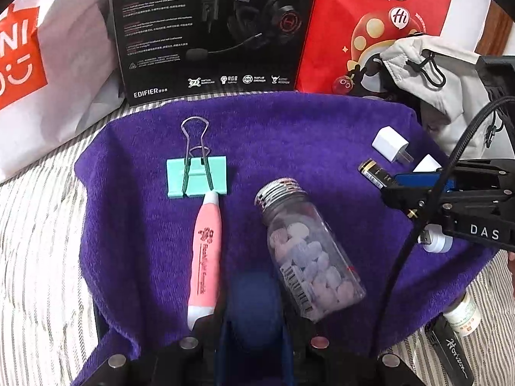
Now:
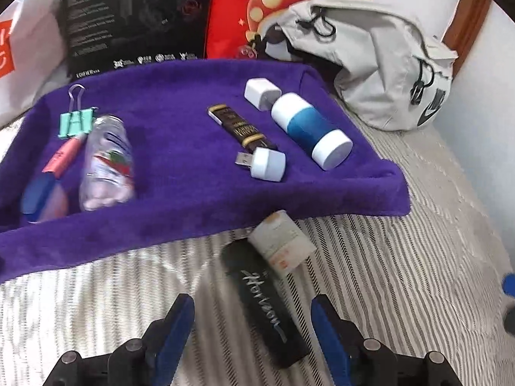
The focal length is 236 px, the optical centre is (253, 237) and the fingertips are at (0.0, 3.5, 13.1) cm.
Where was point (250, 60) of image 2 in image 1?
[366, 99]
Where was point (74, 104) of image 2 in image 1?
[192, 147]
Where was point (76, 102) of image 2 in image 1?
[197, 143]
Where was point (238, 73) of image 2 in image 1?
[356, 113]
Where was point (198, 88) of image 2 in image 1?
[322, 130]
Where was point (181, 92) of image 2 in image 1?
[305, 135]
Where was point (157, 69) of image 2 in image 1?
[278, 101]
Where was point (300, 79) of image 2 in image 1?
[409, 124]
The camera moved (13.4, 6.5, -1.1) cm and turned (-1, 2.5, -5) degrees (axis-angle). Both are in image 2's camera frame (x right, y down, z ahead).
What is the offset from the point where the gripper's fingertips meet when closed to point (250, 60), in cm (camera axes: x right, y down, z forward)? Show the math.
In image 1: (366, 99)
Lens distortion: too large to triangulate
Estimated depth ≈ 22.5 cm
Right of the camera ≈ -0.3 cm
Down from the camera ≈ -21.3 cm
From the fingertips = (right, down, depth) − fingertips = (-0.3, -21.3, 22.5) − (0.0, 3.5, 13.1) = (-0.3, -24.8, 9.4) cm
Between the fingers? no
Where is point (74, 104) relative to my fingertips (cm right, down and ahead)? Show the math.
In image 1: (192, 147)
Lens distortion: too large to triangulate
Estimated depth ≈ 15.7 cm
Right of the camera ≈ -18.0 cm
Down from the camera ≈ -13.4 cm
From the fingertips = (right, down, depth) − fingertips = (-18.0, -13.4, 15.7) − (0.0, 3.5, 13.1) = (-18.0, -16.9, 2.6) cm
Between the fingers? no
